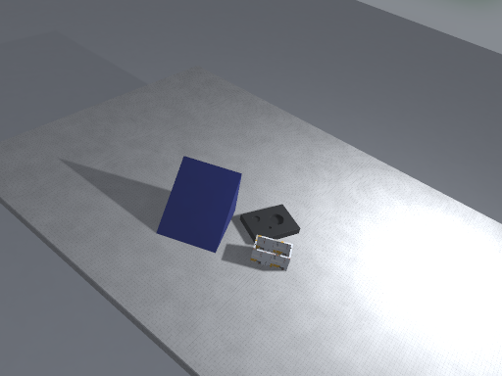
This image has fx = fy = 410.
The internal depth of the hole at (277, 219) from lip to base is 0.012 m.
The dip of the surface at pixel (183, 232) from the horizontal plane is 40 deg.
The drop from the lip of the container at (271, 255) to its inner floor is 0.044 m.
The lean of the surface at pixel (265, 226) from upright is 88 deg.
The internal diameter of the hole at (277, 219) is 0.039 m.
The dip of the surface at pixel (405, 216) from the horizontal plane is 0 deg.
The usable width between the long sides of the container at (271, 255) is 0.041 m.
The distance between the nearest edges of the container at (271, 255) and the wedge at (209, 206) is 0.084 m.
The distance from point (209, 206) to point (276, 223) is 0.196 m.
